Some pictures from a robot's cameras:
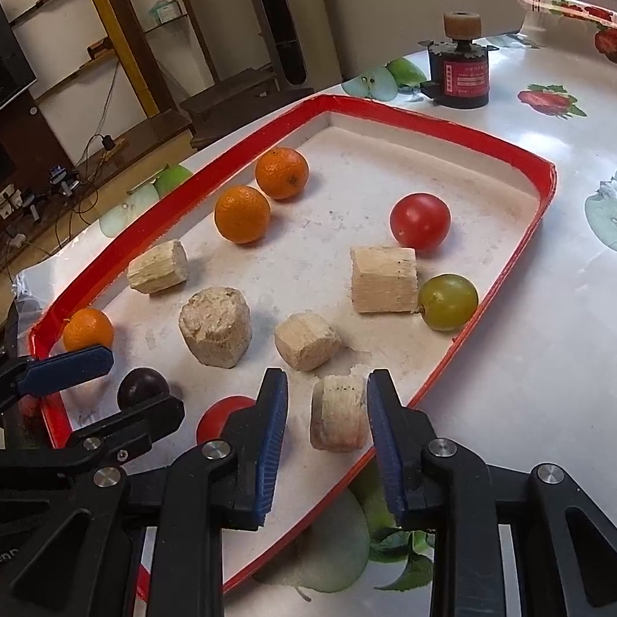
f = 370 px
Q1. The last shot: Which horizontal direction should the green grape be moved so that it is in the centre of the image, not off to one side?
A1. Left

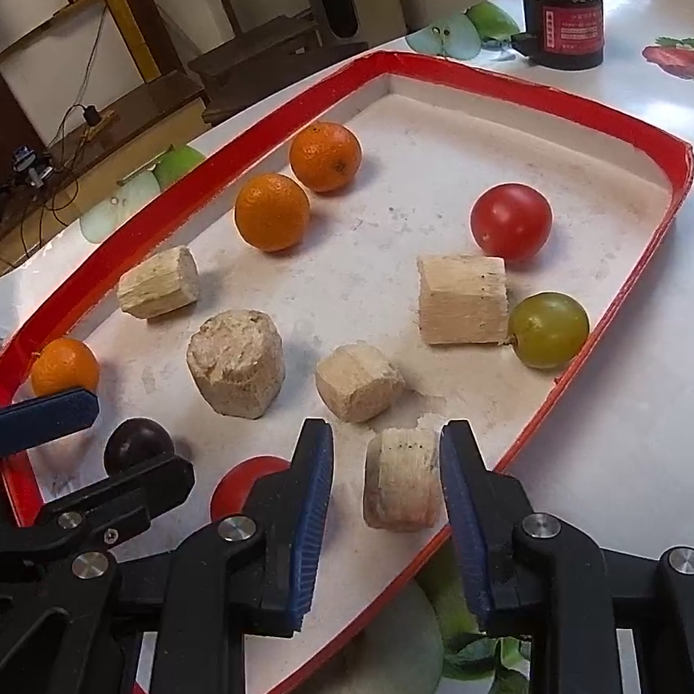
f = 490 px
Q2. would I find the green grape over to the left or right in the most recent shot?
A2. Right

